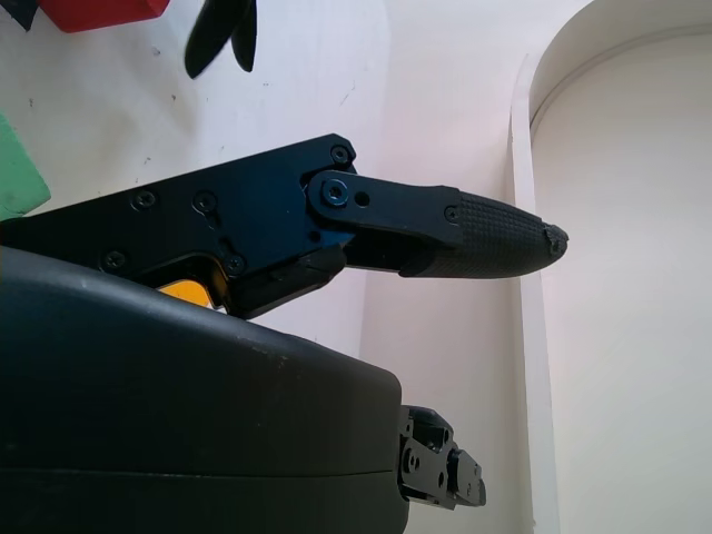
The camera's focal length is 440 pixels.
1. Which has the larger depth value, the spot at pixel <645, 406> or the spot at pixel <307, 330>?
The spot at pixel <645, 406>.
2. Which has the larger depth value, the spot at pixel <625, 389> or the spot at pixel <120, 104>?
The spot at pixel <625, 389>.
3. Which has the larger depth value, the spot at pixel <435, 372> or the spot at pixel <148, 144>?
The spot at pixel <435, 372>.
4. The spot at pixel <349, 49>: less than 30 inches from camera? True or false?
True.
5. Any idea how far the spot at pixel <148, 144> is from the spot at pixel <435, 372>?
Approx. 20.0 inches.
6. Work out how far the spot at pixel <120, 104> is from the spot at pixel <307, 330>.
Approx. 11.7 inches.
